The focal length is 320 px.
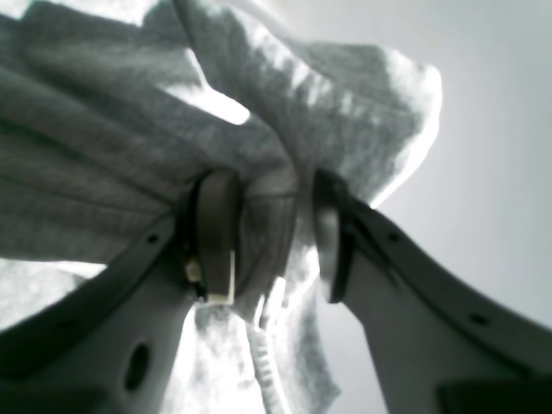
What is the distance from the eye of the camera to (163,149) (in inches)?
4.52

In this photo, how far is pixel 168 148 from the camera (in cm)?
11.5

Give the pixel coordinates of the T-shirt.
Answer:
(49, 161)

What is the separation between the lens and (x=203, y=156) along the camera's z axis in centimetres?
11.6

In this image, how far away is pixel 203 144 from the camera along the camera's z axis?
11.6 cm

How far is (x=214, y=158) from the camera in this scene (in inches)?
4.60

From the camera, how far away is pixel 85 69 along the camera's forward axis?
0.106 m

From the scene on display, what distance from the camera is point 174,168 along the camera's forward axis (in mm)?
116

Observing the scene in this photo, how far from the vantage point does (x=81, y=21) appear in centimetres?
10.7
